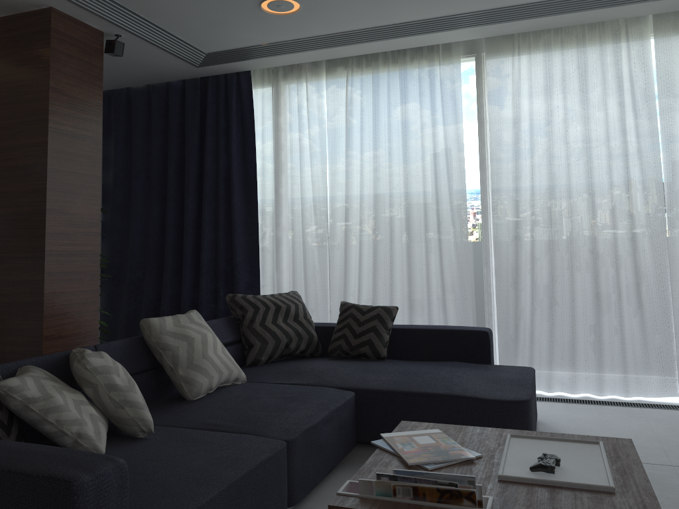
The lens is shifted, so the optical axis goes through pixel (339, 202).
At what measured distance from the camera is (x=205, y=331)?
3.00 meters

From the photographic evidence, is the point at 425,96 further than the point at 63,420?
Yes

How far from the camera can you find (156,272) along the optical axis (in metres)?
5.16

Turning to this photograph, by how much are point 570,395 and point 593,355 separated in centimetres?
32

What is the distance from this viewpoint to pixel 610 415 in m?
3.49

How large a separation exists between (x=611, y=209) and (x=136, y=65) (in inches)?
149

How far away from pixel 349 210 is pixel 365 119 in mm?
743

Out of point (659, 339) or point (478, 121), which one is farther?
point (478, 121)

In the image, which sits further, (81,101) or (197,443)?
(81,101)

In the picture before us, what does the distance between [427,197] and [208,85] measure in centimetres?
215

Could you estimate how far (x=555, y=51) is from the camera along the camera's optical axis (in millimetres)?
4211

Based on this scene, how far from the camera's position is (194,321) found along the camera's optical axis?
301cm

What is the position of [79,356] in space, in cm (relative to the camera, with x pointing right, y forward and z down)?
(-95, 213, 56)

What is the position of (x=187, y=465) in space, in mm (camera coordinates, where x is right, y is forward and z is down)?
(-489, 1880, 846)

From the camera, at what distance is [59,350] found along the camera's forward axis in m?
3.56

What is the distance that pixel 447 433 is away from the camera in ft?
6.84

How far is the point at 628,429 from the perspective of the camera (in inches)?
126

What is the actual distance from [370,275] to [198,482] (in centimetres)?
293

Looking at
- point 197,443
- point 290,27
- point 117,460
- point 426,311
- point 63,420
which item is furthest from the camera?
point 426,311

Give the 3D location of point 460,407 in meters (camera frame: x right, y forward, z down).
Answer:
(0.58, 2.82, 0.99)

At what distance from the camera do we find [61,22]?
3.71 m

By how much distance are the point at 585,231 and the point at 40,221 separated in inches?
139

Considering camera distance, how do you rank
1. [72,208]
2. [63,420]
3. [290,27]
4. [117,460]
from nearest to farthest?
[117,460] < [63,420] < [72,208] < [290,27]
